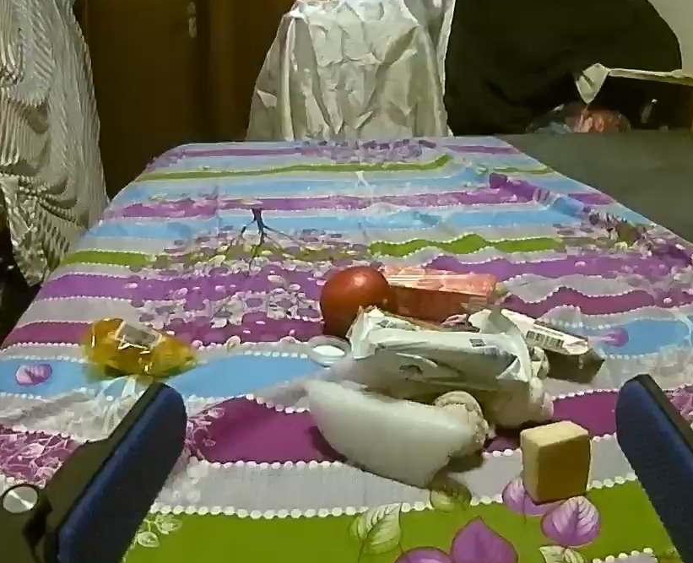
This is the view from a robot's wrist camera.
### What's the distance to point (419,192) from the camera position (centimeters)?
99cm.

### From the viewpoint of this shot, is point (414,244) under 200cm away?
Yep.

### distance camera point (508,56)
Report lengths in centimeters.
180cm.

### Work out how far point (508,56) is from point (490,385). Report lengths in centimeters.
179cm.

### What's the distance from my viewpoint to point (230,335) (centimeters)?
53cm.

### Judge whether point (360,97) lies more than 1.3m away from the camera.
Yep.

